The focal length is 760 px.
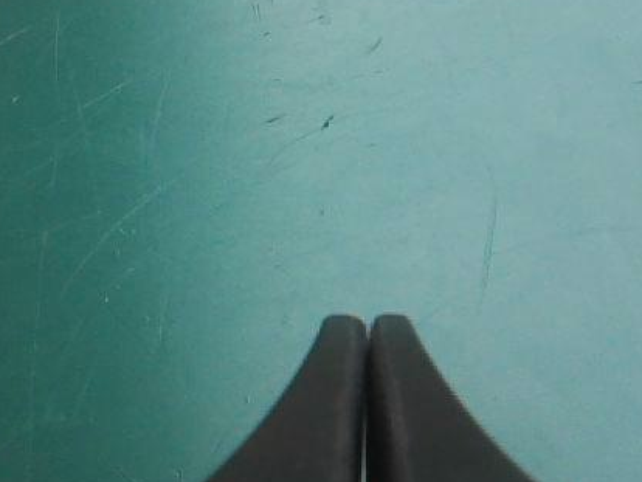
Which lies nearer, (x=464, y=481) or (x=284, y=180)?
(x=464, y=481)

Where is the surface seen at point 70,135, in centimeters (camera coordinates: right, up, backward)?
(-8.3, 3.5, -25.8)

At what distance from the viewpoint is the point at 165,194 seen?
248 mm

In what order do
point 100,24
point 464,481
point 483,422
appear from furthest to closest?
point 100,24 > point 483,422 > point 464,481

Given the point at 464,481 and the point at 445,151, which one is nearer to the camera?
the point at 464,481

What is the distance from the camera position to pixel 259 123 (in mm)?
251

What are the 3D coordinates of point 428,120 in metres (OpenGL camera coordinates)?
(0.035, 0.039, -0.244)

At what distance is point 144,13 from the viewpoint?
0.885 ft

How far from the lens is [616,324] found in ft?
0.714

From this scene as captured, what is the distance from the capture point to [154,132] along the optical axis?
0.255 metres

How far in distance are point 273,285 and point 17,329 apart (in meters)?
0.078

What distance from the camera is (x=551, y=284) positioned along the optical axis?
223 millimetres

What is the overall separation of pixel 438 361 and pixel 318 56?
0.355 feet

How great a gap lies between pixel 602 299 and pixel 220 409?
0.372ft

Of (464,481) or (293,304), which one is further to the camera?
(293,304)

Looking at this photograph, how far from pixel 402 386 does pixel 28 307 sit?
0.176 m

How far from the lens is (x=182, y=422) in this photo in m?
0.226

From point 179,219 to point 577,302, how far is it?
0.123 meters

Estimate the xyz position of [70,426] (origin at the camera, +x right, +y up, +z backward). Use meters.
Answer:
(-0.071, -0.052, -0.230)

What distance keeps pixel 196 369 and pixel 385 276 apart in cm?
6.1

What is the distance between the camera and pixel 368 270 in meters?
0.232

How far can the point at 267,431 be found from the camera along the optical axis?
3.42 inches

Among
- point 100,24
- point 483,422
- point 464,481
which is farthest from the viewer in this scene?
point 100,24
